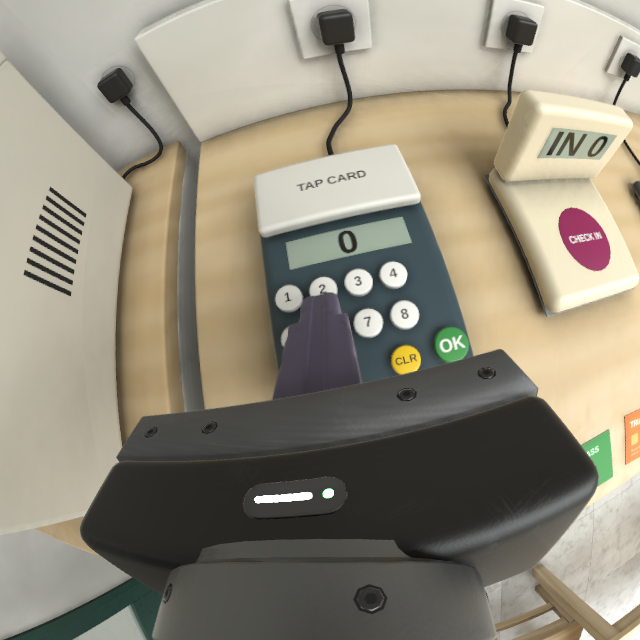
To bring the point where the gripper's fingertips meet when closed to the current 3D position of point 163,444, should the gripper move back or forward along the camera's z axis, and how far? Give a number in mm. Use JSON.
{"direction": "back", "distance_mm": 117}

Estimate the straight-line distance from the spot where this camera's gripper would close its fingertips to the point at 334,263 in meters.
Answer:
0.06

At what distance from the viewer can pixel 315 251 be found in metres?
0.24

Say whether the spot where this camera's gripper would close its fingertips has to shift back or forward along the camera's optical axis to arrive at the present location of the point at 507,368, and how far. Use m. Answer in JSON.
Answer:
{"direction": "back", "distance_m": 0.122}

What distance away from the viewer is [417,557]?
33mm

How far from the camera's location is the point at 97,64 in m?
0.20

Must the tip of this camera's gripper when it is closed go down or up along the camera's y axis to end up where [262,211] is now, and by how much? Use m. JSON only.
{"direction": "up", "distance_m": 0.087}

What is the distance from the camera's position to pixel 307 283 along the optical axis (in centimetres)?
23.3

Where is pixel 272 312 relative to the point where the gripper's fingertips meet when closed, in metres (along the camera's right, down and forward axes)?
(-0.039, -0.001, 0.048)

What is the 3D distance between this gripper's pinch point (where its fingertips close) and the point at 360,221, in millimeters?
100

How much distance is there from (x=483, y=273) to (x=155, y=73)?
1.379 feet

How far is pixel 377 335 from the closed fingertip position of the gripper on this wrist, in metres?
0.05

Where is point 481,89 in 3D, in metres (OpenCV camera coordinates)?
(0.241, -0.344, 0.312)

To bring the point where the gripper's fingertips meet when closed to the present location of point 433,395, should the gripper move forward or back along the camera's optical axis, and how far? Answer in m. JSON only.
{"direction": "back", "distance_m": 0.122}

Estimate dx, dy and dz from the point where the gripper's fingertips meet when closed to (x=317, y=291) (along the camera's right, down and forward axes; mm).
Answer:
(-4, -16, 38)

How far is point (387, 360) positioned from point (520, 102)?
0.24m

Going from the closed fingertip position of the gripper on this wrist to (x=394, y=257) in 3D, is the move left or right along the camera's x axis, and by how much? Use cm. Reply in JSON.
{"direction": "right", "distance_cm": 5.6}

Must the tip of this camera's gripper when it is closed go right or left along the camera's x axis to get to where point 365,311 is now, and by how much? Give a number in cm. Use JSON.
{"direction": "right", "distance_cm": 3.0}

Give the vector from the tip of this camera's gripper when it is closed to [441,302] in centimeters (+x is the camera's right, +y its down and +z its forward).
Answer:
(8.9, -0.8, 2.7)

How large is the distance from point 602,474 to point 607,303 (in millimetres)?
176
